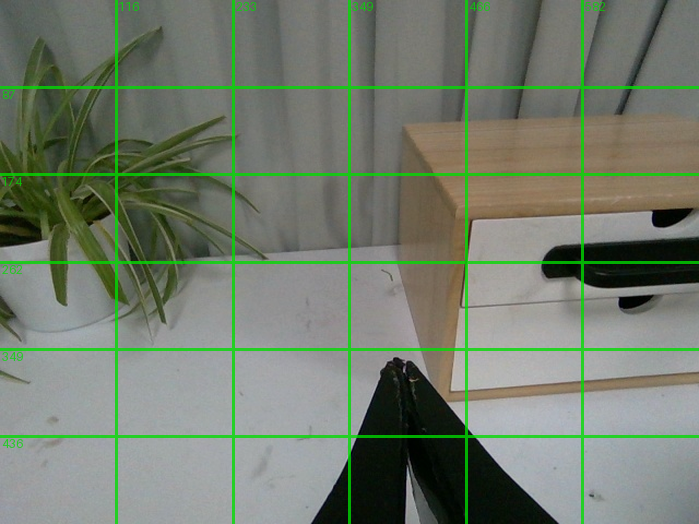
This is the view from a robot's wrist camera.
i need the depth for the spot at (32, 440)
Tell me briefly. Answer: The depth is 39.6 cm.
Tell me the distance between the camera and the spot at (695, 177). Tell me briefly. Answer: Roughly 34.6 cm.
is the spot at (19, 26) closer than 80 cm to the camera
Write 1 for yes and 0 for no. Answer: 1
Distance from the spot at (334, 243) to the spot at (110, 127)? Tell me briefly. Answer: It comes to 34.6 cm.
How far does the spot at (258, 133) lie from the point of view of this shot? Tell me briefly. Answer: About 58.8 cm from the camera.
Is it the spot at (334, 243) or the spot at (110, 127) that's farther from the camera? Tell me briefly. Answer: The more distant is the spot at (334, 243).
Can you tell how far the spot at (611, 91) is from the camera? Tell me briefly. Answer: 57.0 cm or so.
